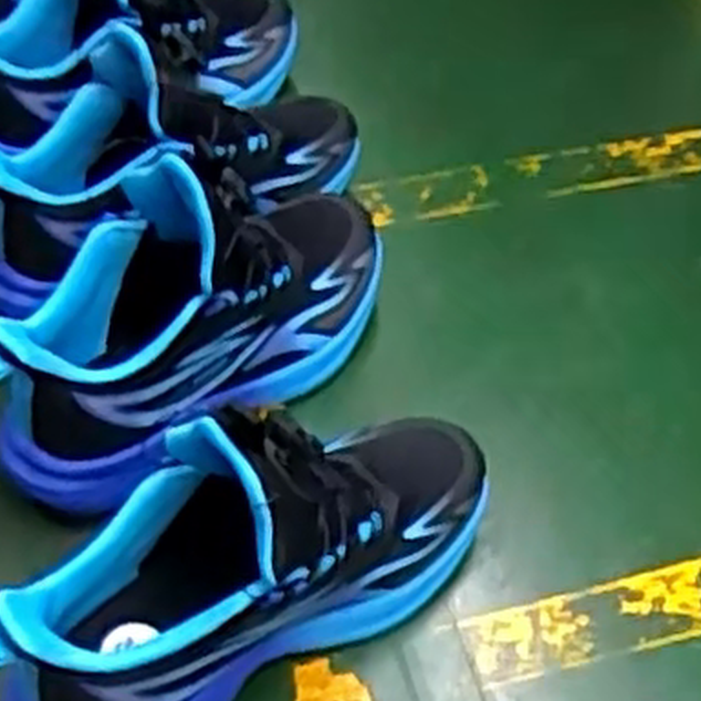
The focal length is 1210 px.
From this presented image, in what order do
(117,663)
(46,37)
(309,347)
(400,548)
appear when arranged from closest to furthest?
(117,663) → (400,548) → (309,347) → (46,37)

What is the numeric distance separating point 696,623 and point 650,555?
0.038 m

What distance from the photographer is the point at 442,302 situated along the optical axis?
28.07 inches

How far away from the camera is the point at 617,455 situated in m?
0.637

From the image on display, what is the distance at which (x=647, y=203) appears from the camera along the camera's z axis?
2.507 ft

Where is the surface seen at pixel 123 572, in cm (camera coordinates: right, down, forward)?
(-9.9, 9.6, 53.2)

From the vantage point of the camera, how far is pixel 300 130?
2.385ft

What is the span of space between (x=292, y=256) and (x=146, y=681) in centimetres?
25.0

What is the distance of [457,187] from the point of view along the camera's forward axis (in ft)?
2.497

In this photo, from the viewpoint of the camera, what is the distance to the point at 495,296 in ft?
2.341

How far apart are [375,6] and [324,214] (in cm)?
34.1

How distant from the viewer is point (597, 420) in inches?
25.68

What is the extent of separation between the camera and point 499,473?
2.041ft

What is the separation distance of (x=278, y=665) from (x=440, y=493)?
106mm

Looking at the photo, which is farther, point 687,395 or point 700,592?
point 687,395

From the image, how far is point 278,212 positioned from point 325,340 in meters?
0.084

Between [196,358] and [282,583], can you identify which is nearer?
[282,583]

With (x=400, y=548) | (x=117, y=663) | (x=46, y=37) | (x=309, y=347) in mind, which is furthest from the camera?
(x=46, y=37)

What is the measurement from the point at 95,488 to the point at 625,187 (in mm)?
392

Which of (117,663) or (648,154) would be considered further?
(648,154)

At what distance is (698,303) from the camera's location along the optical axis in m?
0.711

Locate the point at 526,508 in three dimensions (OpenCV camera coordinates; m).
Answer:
(0.088, 0.079, 0.610)

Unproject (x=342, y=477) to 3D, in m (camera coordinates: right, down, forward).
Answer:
(-0.004, 0.054, 0.522)
